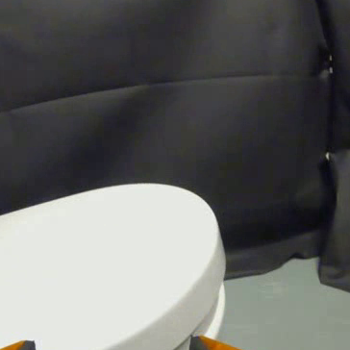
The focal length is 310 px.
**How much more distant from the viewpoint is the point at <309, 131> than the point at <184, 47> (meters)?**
0.125 meters

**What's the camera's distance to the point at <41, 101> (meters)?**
0.659 meters

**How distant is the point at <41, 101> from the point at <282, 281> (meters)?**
0.832 meters

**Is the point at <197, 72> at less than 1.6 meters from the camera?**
Yes

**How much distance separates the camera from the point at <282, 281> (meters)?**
0.825 meters

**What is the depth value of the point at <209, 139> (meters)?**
0.766 meters

